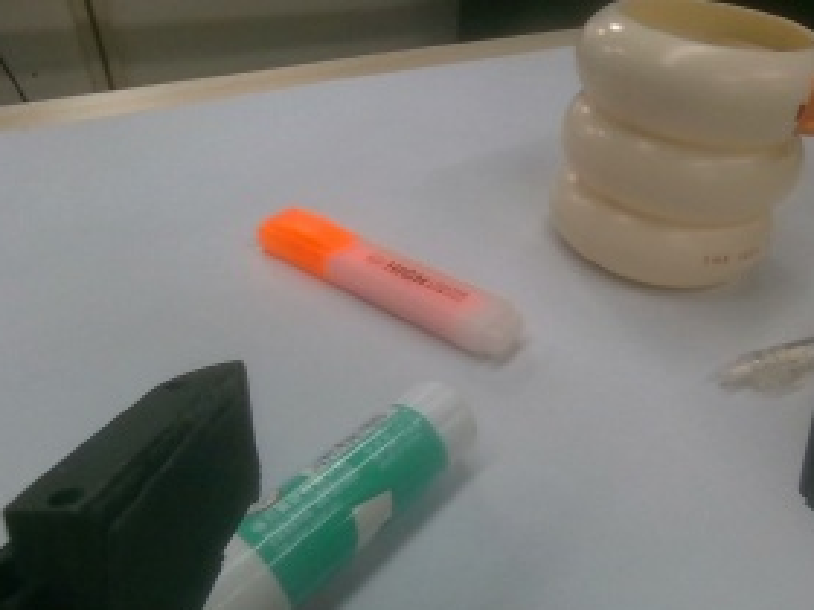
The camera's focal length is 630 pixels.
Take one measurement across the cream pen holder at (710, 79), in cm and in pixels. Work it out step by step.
True span ≈ 9.6 cm
Opposite edges: (564, 122), (801, 163)
Apparent span = sqrt((801 - 564)^2 + (163 - 122)^2) = 241 px
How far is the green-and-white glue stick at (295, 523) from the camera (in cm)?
15.4
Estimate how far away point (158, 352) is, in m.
0.22
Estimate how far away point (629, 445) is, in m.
0.21
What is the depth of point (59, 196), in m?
0.29
